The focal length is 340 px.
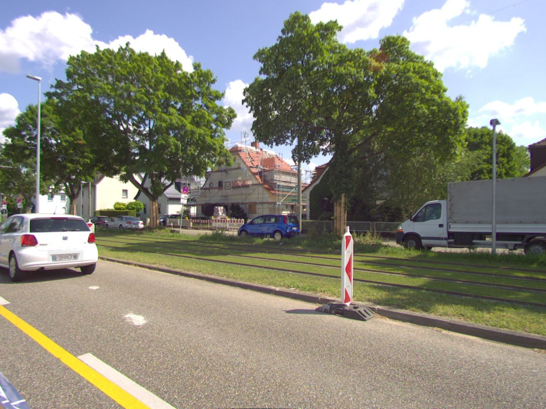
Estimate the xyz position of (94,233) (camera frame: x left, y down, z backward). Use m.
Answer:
(3.73, 0.59, -6.97)

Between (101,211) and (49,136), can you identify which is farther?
(101,211)

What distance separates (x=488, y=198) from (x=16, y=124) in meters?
41.3

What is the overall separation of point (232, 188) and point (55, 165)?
64.8 ft

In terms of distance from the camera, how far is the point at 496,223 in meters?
11.6

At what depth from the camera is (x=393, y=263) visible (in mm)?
10755

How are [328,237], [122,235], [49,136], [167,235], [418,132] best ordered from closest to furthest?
[418,132] → [328,237] → [167,235] → [122,235] → [49,136]

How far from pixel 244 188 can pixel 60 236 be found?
104 ft

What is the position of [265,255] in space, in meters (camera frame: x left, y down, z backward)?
(0.29, 1.86, -12.72)

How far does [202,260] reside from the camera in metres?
11.1

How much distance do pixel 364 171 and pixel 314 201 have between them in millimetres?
10418

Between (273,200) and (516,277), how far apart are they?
3017cm

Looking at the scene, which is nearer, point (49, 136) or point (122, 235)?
point (122, 235)

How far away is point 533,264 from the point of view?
10.3 meters

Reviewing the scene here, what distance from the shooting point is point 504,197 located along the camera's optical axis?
40.8 ft

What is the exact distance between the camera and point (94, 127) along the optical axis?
76.2 ft

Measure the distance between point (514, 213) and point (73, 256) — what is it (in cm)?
1358

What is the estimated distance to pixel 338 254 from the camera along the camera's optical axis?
43.3ft

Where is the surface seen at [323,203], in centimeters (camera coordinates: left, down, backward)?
(-486, -3, -3322)

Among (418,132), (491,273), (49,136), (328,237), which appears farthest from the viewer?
(49,136)

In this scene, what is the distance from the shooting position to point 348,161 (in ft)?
54.8

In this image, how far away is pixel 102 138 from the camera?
24.3m

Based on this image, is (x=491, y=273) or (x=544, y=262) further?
(x=544, y=262)
